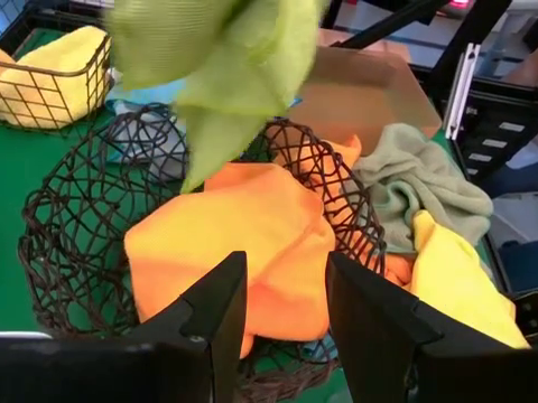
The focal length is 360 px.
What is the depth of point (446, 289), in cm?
36.0
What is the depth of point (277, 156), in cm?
43.8
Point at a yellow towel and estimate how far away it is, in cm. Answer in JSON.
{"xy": [453, 286], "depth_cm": 36.5}
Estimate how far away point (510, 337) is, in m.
0.343
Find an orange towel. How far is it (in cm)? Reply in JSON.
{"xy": [253, 214], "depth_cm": 29.7}
